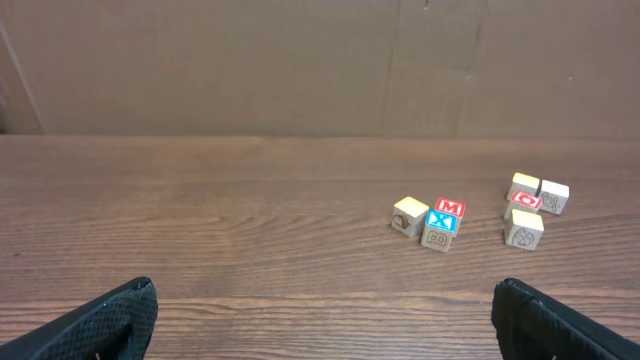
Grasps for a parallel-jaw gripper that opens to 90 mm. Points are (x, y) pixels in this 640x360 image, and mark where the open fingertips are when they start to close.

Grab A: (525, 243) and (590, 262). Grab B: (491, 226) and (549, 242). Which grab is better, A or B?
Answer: B

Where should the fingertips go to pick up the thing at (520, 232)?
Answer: [[495, 229], [545, 241]]

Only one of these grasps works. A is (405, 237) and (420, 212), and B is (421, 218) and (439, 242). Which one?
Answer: A

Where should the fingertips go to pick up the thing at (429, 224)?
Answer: [[387, 214], [465, 234]]

